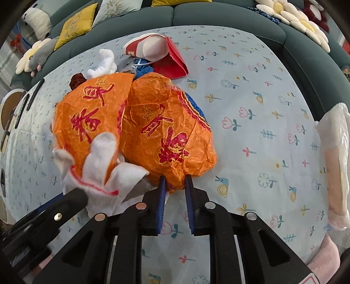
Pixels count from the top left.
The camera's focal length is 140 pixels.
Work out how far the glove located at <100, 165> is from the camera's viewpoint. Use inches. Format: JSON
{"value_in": 4.1}
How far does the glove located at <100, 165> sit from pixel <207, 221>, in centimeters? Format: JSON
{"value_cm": 9.3}
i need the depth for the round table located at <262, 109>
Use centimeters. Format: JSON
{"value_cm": 15.1}
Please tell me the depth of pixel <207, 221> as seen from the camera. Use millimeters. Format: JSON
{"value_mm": 69}
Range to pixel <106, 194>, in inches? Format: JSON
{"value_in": 4.1}
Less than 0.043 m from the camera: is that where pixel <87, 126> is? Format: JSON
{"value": false}
